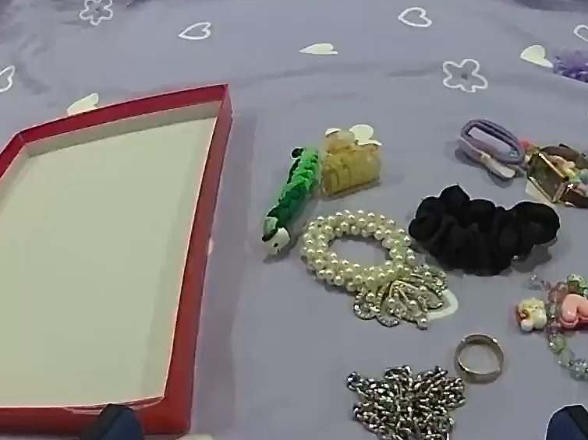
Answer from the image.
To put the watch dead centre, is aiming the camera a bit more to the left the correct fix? no
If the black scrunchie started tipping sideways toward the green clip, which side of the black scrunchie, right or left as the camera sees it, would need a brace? left
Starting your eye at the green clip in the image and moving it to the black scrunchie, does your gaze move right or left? right
